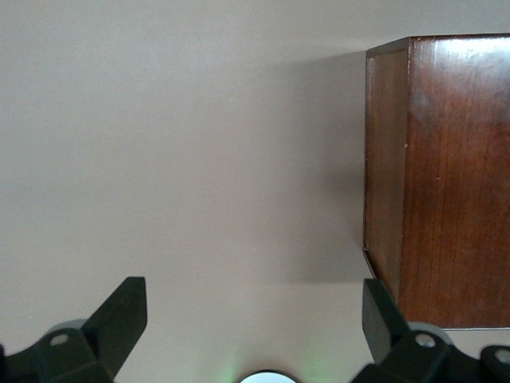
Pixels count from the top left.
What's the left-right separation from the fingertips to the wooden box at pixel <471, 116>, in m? 0.216 metres to the right.
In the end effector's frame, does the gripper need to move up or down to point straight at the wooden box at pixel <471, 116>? Up.
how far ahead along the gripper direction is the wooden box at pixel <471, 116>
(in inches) About 9.2 inches.
